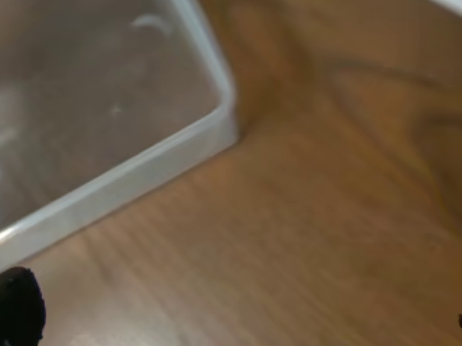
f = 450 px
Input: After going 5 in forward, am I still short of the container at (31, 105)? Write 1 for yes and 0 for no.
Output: 1
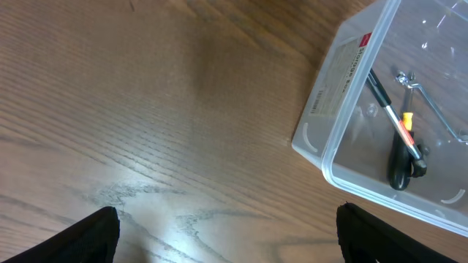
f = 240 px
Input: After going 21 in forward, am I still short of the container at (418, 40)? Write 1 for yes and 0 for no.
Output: 0
